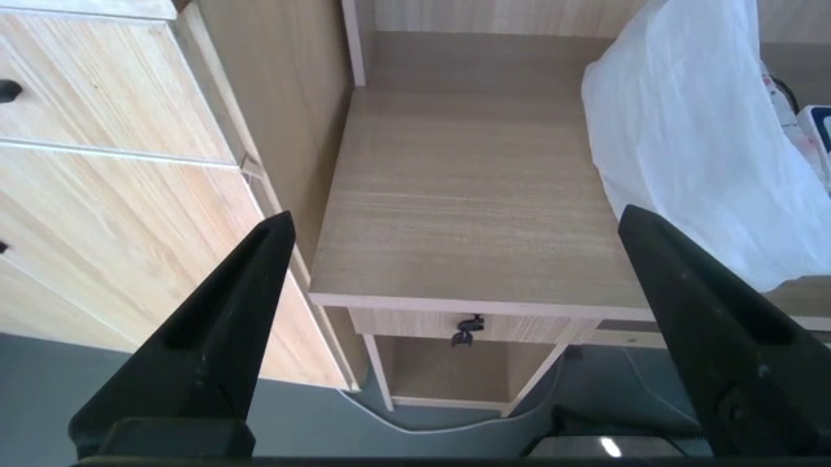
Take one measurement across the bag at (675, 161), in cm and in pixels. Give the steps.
Actual span ≈ 16.4 cm
Opposite edges: (605, 188), (777, 123)
Apparent span = √((777 - 605)² + (188 - 123)²) = 184 px
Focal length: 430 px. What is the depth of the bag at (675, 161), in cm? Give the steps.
Depth = focal length × actual span / apparent span = 430 × 16.4 / 184 = 38.3 cm
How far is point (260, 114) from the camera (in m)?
0.365
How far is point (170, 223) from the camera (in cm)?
45.4
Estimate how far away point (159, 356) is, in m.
0.079
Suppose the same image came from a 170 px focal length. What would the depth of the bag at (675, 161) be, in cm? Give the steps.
Depth = focal length × actual span / apparent span = 170 × 16.4 / 184 = 15.2 cm
